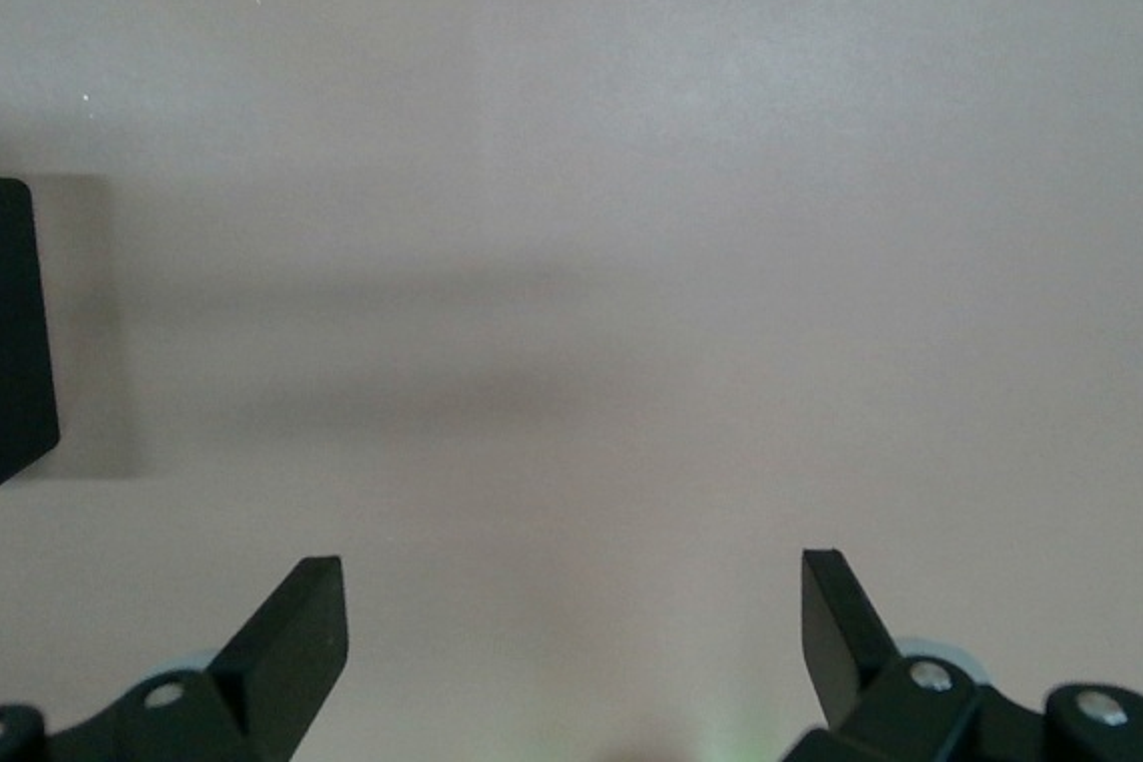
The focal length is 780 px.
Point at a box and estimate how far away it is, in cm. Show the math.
Location: (13, 319)
Edges: (20, 181), (20, 472)
Size in the image = 472 − 181 = 291 px
True size ≈ 21.8 cm
Distance from the camera = focal length × true size ÷ size in the image = 780 × 21.8 ÷ 291 = 58.4 cm
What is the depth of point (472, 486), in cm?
64.6
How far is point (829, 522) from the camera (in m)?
0.65
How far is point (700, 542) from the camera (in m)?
0.66
